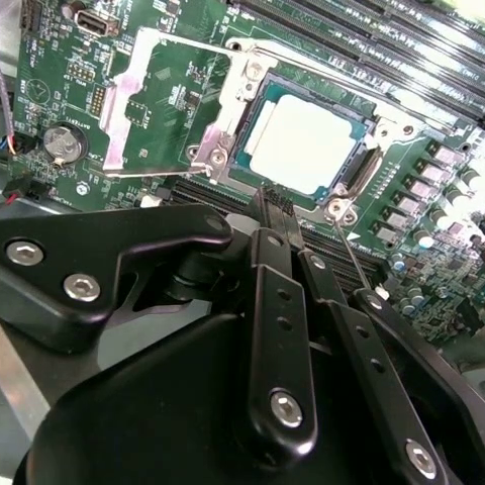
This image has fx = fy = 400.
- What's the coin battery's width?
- Approx. 2.3 centimeters.
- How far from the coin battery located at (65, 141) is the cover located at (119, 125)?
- Approx. 7.0 centimeters.
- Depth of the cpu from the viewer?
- Approx. 19.7 centimeters.
